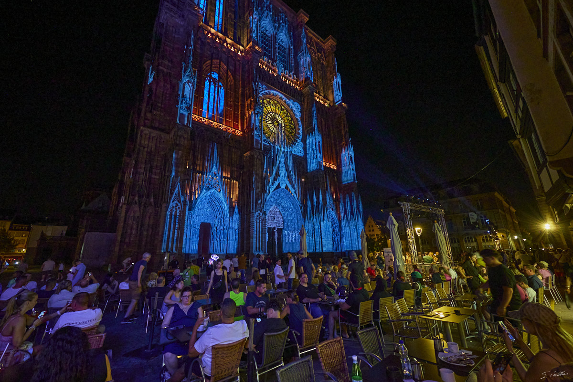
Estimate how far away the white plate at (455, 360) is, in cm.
250.4
